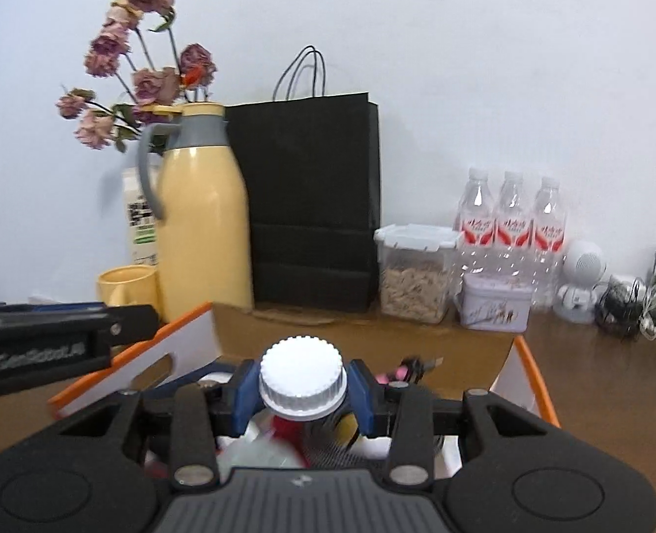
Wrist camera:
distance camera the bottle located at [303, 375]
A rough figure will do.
138 mm

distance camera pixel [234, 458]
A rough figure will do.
178 mm

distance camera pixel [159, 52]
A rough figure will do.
662 mm

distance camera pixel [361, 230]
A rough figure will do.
532 mm

